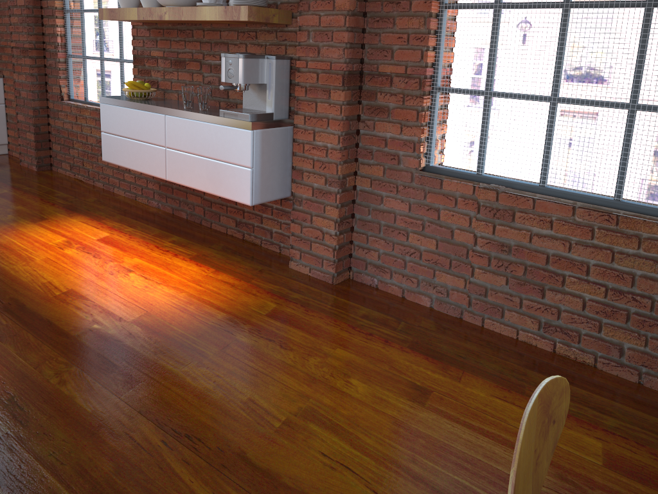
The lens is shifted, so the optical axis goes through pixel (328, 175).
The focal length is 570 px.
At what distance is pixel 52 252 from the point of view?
135 inches

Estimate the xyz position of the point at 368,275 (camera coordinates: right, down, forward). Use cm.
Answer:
(22, 56, 316)

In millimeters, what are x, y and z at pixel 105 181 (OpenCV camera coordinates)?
(-1941, 51, 4899)

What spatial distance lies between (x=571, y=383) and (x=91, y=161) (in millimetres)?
4237

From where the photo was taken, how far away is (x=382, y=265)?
3.09 metres

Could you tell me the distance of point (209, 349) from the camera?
242cm

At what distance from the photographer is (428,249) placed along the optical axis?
2.88 m

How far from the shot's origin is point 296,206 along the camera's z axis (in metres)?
3.26

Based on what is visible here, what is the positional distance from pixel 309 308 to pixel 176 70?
211 centimetres

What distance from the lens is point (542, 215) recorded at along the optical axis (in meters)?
2.48

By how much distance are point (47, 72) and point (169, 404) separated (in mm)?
4254

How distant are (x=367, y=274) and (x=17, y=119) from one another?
166 inches

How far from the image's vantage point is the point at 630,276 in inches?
89.7

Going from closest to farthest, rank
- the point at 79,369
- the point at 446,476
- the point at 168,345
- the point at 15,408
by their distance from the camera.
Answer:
the point at 446,476 < the point at 15,408 < the point at 79,369 < the point at 168,345

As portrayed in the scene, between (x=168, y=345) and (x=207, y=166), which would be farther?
(x=207, y=166)

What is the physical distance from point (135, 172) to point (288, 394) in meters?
2.93

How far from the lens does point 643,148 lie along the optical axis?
596 cm

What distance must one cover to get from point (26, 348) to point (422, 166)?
77.6 inches

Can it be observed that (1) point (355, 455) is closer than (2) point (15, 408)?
Yes

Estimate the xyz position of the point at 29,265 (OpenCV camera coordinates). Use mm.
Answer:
(-1700, 511, 3206)

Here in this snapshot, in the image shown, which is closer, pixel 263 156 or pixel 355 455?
pixel 355 455

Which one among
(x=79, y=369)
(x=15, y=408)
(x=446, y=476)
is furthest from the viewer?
(x=79, y=369)

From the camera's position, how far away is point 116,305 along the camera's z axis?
2.78 m
